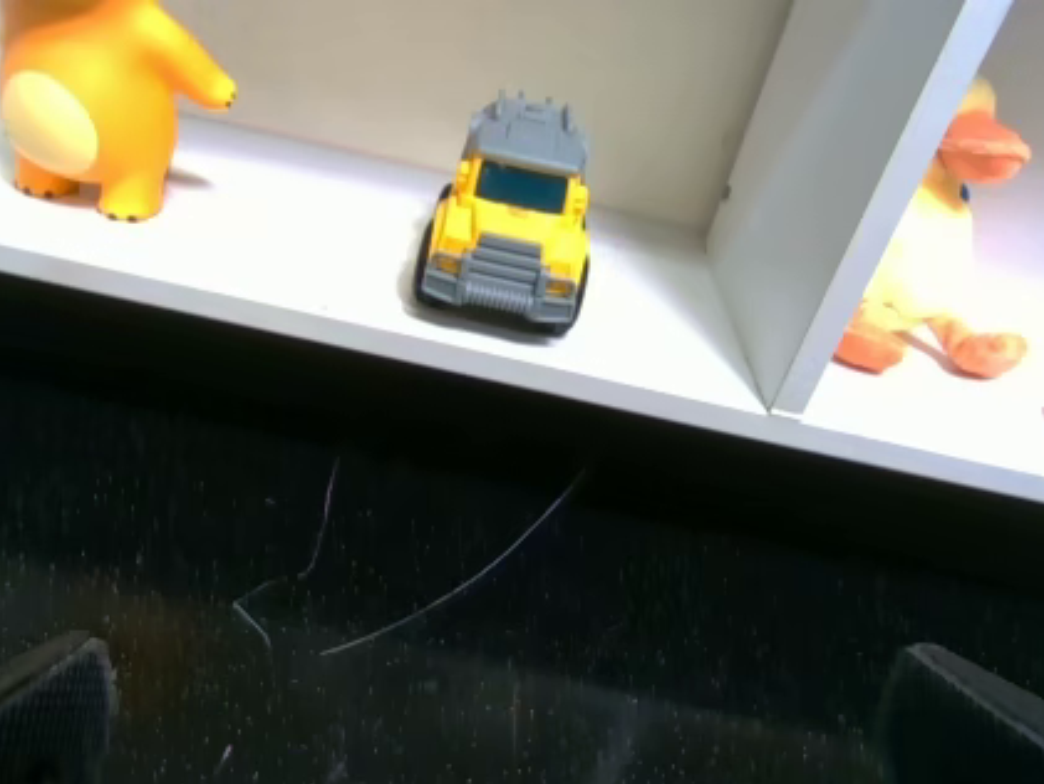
If this photo were flipped vertically, which side would the fuzzy yellow plush duck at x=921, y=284 be on, right or left? right
Pick the item nearer the photo's left edge: the truck or the fuzzy yellow plush duck? the truck
